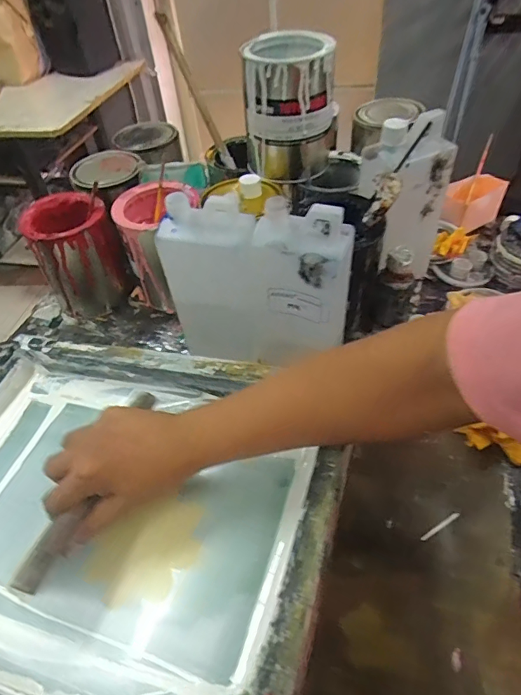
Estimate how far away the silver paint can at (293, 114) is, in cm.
55.6
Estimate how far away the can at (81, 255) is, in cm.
64.0
